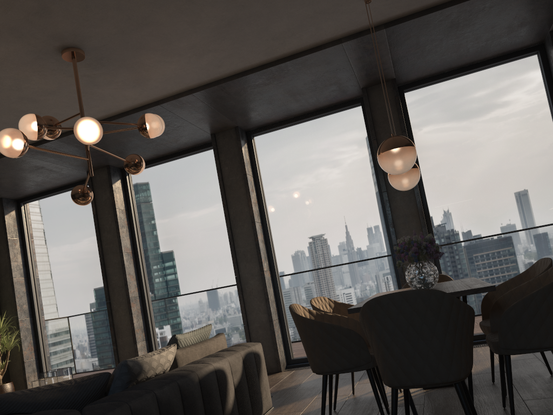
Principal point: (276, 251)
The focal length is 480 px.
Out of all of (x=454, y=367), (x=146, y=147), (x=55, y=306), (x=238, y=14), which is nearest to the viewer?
(x=454, y=367)

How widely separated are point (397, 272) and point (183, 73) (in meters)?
3.11

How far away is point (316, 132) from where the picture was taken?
583cm

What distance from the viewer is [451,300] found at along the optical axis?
2113 mm

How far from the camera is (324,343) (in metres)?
2.86

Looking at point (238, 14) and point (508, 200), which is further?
point (508, 200)

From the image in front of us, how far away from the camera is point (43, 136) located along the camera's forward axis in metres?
3.51

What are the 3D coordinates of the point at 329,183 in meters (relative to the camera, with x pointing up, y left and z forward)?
(0.81, -0.64, 5.76)

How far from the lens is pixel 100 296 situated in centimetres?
678

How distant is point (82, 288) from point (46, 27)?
13.9 feet

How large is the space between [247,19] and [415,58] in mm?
1994

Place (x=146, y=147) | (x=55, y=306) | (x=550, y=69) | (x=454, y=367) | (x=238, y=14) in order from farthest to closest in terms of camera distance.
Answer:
(x=55, y=306), (x=146, y=147), (x=550, y=69), (x=238, y=14), (x=454, y=367)

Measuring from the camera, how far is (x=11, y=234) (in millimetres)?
7038

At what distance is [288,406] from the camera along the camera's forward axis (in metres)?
3.90

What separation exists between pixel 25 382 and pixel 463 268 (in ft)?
19.9

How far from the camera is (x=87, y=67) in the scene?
400 cm

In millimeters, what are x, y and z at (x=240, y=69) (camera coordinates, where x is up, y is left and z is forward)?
(1719, 341, 4525)

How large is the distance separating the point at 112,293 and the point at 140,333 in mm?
661

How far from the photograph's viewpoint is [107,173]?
21.1 feet

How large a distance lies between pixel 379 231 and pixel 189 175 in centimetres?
262

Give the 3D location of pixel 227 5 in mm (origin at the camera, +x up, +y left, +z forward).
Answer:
(1803, 358, 3495)

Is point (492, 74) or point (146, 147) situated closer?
point (492, 74)

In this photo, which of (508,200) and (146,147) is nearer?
(508,200)
